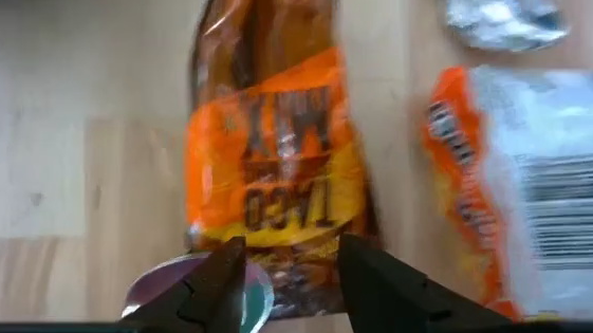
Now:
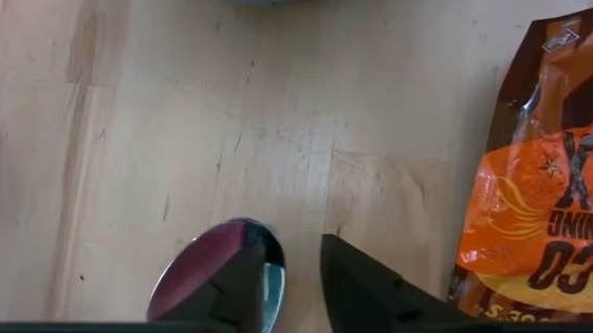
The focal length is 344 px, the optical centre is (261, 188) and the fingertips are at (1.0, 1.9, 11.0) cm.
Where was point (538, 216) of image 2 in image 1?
[231, 168]
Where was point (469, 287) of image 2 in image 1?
[200, 240]
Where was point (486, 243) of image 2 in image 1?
[202, 199]
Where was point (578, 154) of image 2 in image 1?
[254, 110]
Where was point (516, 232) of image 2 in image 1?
[219, 185]
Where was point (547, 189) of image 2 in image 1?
[230, 145]
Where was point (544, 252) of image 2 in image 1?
[245, 199]
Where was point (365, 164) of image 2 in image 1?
[114, 129]
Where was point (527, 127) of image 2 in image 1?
[206, 91]
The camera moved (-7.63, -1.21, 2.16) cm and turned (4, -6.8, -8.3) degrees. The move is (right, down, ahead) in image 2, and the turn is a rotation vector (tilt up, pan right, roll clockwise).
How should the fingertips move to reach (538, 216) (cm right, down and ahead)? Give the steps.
Match in image 1: (231, 168)
Lens distortion: small
With the camera's turn undone = (231, 168) rotated by (-4, 6.8, 8.3) degrees = (273, 191)
Parallax in x = 273 - 538 = -265 px
Pixels from centre = 273 - 261 = 12 px
Depth = (focal length * move right - pixels from centre * move ahead) / parallax = (344 * (-7.63) - 12 * 2.16) / (-265) = (-2624.72 - 25.92) / (-265) = -2650.64 / (-265) = 10.0 cm
Right of the camera = (x - centre x) * depth / focal length = (538 - 261) * 10.0 / 344 = 8.1 cm
Down from the camera = (y - centre y) * depth / focal length = (216 - 188) * 10.0 / 344 = 0.8 cm
From the fingertips = (right, down, depth) - fingertips = (8.1, 0.8, 10.0) - (1.0, 1.9, 11.0) = (7.1, -1.1, -1.0) cm
Between the fingers? no
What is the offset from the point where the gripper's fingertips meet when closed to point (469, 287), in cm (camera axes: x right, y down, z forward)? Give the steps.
Match in image 1: (200, 240)
Lens distortion: small
With the camera's turn undone = (200, 240) rotated by (-4, 6.8, 8.3) degrees = (232, 257)
Parallax in x = 232 - 469 = -237 px
Pixels from centre = 232 - 261 = -29 px
Depth = (focal length * move right - pixels from centre * move ahead) / parallax = (344 * (-7.63) - (-29) * 2.16) / (-237) = (-2624.72 - (-62.64)) / (-237) = -2562.08 / (-237) = 10.8 cm
Right of the camera = (x - centre x) * depth / focal length = (469 - 261) * 10.8 / 344 = 6.5 cm
Down from the camera = (y - centre y) * depth / focal length = (287 - 188) * 10.8 / 344 = 3.1 cm
From the fingertips = (right, down, depth) - fingertips = (6.5, 3.1, 10.8) - (1.0, 1.9, 11.0) = (5.5, 1.2, -0.2) cm
Between the fingers? no
